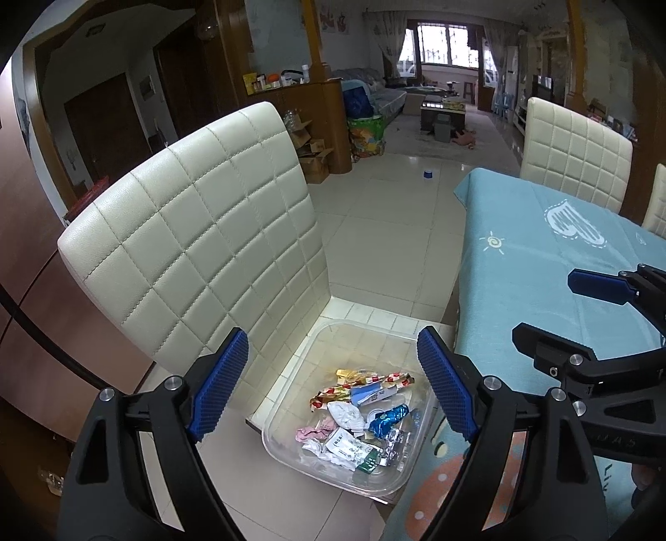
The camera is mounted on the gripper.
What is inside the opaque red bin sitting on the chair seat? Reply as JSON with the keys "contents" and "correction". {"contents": "assorted wrappers and crumpled scraps", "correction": "The bin is clear plastic, not opaque red."}
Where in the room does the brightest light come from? The brightest light comes from the window at the far end of the room.
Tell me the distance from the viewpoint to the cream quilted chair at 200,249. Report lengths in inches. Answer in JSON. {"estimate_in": 12.2}
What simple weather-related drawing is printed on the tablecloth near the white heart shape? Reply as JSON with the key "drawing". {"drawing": "sun"}
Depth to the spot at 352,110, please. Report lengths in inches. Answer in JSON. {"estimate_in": 88.9}
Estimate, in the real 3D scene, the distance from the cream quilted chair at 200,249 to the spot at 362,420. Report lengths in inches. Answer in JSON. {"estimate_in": 15.1}
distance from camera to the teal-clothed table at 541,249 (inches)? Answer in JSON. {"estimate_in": 11.8}
